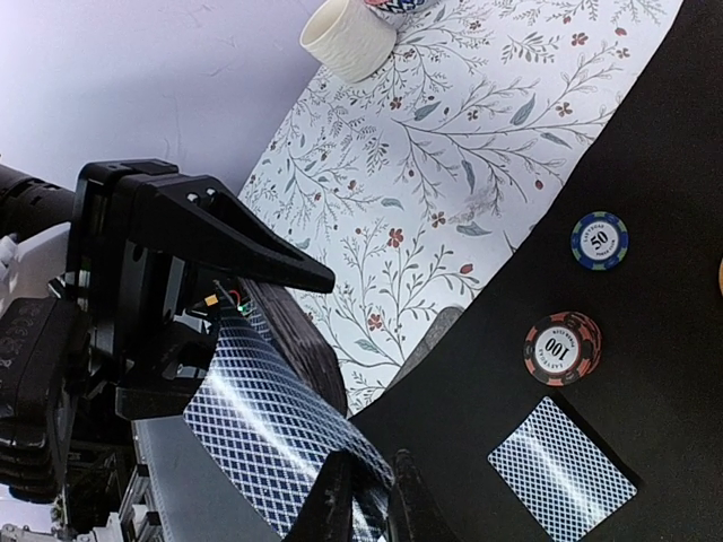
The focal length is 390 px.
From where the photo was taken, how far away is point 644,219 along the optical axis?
197mm

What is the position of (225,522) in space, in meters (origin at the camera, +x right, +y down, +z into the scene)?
(-0.182, 0.334, 0.409)

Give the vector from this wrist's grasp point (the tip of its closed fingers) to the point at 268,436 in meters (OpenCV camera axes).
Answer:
(-0.029, -0.004, 0.009)

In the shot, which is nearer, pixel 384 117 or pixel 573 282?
pixel 573 282

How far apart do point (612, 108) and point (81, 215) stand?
323mm

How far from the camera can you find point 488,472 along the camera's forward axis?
0.223 metres

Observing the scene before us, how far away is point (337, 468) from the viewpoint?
0.081 meters

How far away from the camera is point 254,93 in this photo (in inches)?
23.12

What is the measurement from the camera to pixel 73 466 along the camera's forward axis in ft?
8.026

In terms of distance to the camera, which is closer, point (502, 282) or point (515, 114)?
point (502, 282)

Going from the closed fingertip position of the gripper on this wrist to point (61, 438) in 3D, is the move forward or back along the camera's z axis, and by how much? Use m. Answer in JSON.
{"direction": "back", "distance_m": 0.026}

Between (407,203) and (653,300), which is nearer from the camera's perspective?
(653,300)

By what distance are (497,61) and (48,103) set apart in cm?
63.2

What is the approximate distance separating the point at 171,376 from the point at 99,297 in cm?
5.3

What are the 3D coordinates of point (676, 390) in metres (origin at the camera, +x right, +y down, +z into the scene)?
(0.177, 0.069, 0.160)

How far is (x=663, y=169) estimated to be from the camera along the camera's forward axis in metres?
0.192

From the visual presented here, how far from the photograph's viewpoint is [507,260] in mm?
260

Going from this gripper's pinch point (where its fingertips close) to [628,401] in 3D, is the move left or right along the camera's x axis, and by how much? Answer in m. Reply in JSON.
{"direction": "right", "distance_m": 0.153}

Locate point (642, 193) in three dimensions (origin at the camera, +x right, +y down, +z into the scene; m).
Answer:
(0.180, -0.048, 0.201)

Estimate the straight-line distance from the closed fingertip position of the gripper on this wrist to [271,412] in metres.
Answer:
0.032

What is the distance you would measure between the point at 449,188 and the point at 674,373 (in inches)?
8.89

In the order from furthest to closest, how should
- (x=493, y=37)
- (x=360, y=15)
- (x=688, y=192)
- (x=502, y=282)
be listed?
(x=360, y=15), (x=493, y=37), (x=502, y=282), (x=688, y=192)

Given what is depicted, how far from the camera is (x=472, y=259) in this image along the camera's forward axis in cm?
28.4

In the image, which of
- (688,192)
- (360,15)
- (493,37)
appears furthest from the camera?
(360,15)

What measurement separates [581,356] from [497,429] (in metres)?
0.082

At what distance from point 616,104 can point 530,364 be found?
7.91 inches

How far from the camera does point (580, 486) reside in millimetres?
180
